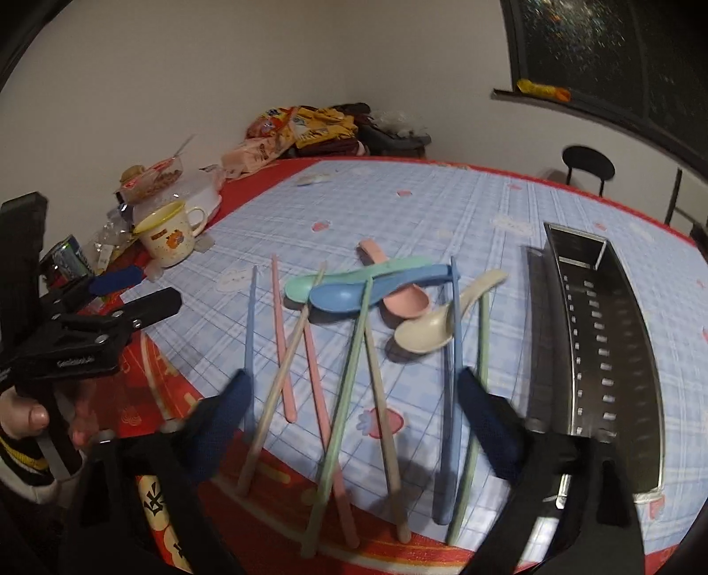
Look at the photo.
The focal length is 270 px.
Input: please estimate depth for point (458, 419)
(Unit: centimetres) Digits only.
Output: 15.9
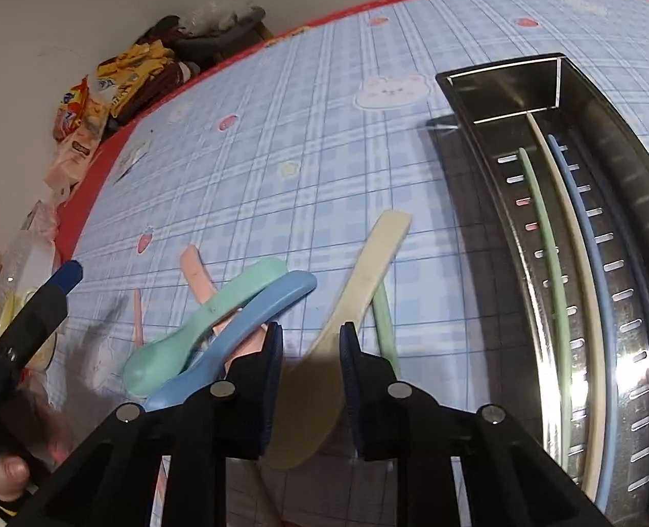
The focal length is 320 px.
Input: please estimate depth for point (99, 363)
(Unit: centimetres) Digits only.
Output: 24.0
